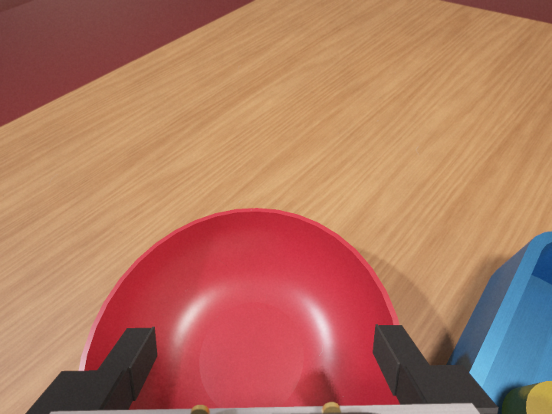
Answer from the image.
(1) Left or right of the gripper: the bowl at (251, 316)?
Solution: left
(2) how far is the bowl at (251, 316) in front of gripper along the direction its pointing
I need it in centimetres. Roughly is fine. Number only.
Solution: 7
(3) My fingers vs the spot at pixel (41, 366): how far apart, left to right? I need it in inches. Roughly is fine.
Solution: left 6
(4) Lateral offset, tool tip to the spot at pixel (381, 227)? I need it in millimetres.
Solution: right 92
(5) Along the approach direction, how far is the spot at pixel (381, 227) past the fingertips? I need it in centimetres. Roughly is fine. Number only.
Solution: 12
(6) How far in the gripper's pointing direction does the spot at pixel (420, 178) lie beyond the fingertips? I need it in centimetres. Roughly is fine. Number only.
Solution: 15
